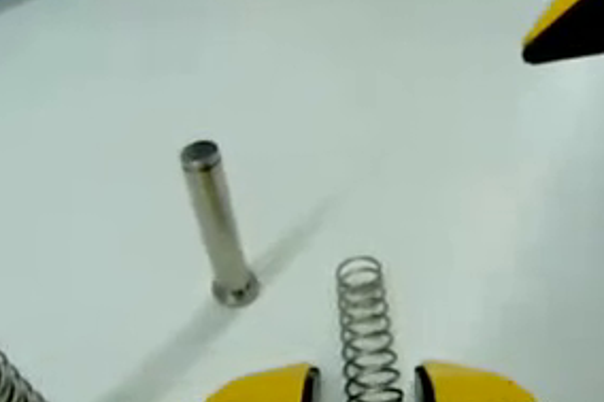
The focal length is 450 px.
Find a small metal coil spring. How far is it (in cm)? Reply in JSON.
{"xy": [373, 375], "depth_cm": 12.1}
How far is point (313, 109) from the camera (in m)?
0.264
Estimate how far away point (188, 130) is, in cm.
24.6
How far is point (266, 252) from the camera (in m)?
0.166
